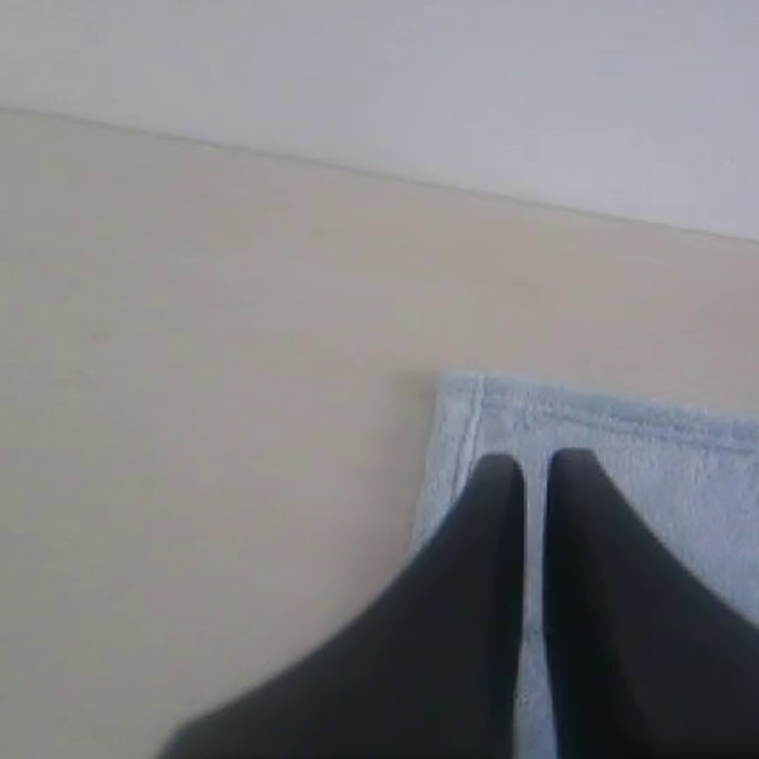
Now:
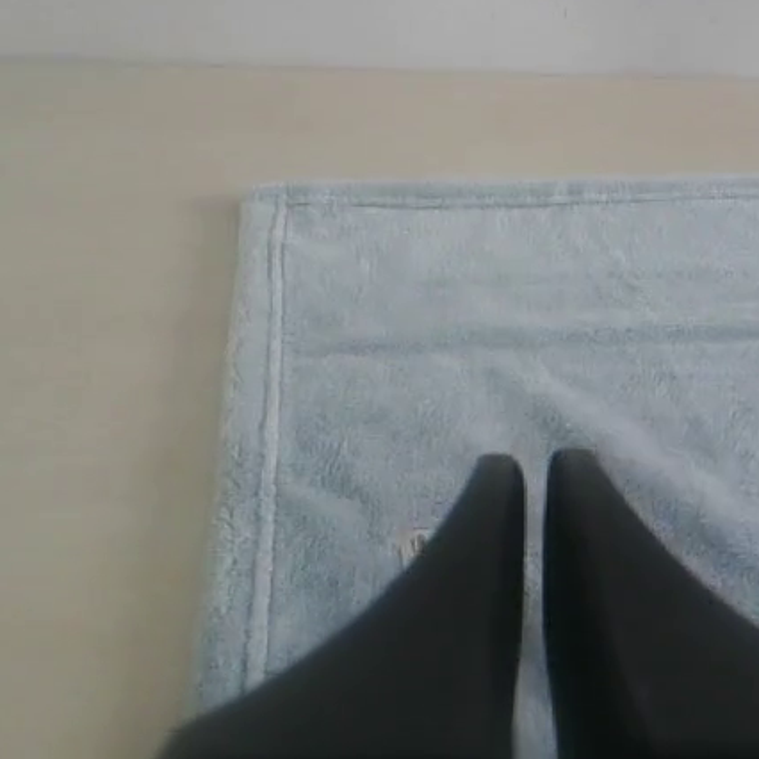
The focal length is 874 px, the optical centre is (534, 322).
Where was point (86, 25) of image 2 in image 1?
[329, 139]
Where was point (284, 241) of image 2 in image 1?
[471, 455]
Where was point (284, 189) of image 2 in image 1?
[481, 385]
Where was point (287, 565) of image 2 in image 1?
out of view
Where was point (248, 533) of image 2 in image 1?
out of view
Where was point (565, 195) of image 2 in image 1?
out of view
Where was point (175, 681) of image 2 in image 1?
out of view
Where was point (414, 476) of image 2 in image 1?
out of view
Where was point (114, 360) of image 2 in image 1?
[290, 586]
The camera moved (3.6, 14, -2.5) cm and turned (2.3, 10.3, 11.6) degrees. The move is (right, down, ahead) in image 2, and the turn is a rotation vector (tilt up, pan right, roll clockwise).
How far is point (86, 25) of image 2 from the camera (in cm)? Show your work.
Same point in image 1: (329, 139)
Lens distortion: small
Corrected for the turn = (329, 139) rotated by (-2.3, -10.3, -11.6) degrees = (125, 228)
Shift in y = 228 - 25 = 203 px
Pixels from centre = 228 - 322 = -94 px
Depth = (focal length × move down - pixels from centre × move ahead) / shift = (874 × 14 - (-94) × (-2.5)) / 203 = (12236 - 235) / 203 = 12001 / 203 = 59.1 cm
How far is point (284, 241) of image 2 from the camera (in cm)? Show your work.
Same point in image 1: (471, 455)
Lens distortion: small
Corrected for the turn = (471, 455) rotated by (-2.3, -10.3, -11.6) degrees = (342, 522)
Shift in y = 522 - 241 = 281 px
Pixels from centre = 522 - 322 = 200 px
Depth = (focal length × move down - pixels from centre × move ahead) / shift = (874 × 14 - 200 × (-2.5)) / 281 = (12236 - (-500)) / 281 = 12736 / 281 = 45.3 cm
